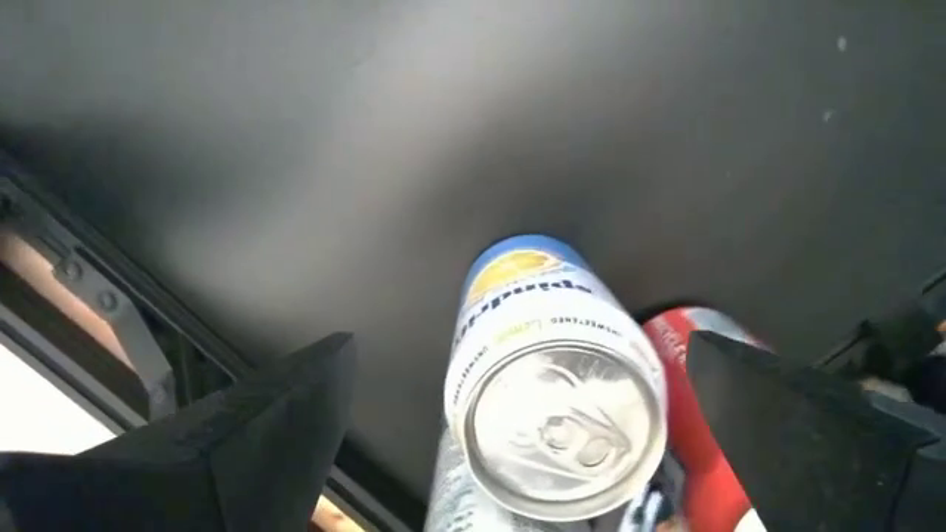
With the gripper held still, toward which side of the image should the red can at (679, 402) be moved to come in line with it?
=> Left.
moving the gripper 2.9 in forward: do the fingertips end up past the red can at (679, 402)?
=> Yes.
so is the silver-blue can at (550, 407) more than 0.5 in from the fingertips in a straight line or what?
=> Yes.
